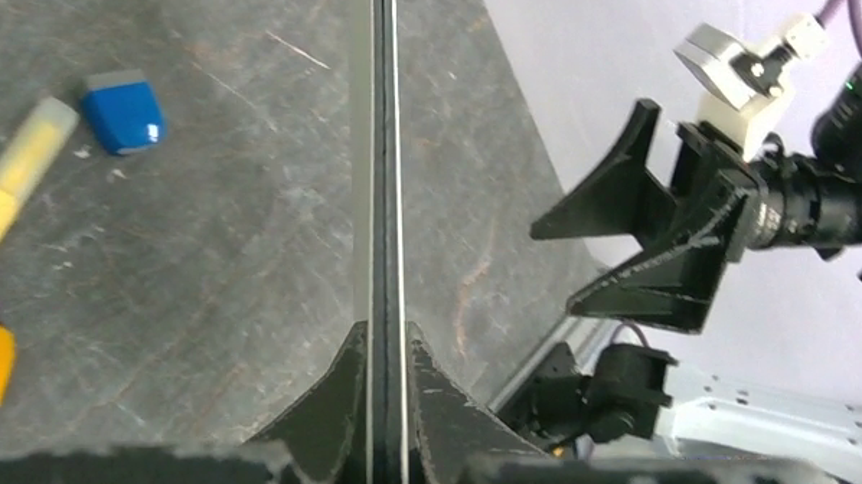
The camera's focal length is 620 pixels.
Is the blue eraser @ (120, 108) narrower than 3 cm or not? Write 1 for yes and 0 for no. 0
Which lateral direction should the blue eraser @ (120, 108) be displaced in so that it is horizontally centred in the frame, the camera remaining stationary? right
